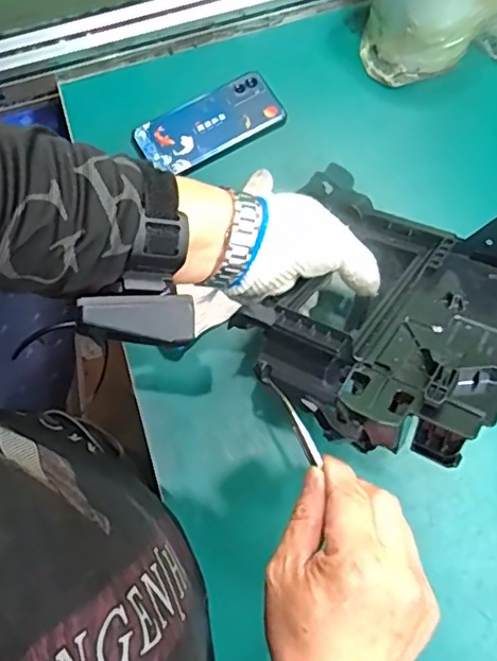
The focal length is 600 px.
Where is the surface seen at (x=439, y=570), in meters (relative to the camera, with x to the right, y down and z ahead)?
(0.169, 0.212, 0.564)

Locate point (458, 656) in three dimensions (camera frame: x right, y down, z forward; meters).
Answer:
(0.178, 0.276, 0.546)

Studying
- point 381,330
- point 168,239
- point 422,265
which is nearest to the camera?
point 168,239

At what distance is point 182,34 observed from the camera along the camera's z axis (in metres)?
0.67

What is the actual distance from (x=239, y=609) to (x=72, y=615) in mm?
350

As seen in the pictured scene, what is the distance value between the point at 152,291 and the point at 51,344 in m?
0.47

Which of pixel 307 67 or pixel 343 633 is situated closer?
pixel 343 633

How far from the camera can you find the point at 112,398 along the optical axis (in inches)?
51.77

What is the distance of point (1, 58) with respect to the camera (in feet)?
2.10

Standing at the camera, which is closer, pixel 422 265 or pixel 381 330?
pixel 381 330

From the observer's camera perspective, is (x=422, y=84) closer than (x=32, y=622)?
No

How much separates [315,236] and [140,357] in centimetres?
26.3

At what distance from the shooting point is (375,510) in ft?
1.14

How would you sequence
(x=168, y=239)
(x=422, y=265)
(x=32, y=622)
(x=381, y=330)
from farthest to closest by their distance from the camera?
(x=422, y=265) > (x=381, y=330) > (x=168, y=239) > (x=32, y=622)

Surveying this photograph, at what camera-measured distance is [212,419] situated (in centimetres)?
59.2

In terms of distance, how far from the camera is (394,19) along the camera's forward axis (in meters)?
0.64

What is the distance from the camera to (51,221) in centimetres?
31.3

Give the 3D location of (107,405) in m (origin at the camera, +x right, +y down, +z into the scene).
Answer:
(-0.305, 0.161, 1.310)

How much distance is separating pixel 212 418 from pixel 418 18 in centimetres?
46.2

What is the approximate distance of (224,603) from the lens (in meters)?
0.54

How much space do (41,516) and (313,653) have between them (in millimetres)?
165

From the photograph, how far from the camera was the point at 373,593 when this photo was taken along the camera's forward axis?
0.31m

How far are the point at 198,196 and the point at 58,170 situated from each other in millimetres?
88
